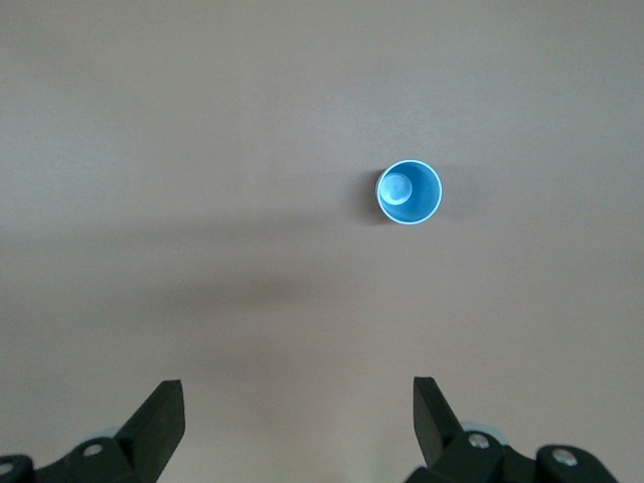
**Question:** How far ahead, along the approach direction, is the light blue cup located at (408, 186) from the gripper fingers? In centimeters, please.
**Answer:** Roughly 41.7 cm ahead of the tips.

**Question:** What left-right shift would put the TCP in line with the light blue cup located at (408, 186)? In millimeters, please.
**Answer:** Maybe 136 mm right.

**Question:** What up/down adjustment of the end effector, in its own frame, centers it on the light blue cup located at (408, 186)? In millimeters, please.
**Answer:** You'd move 94 mm up.

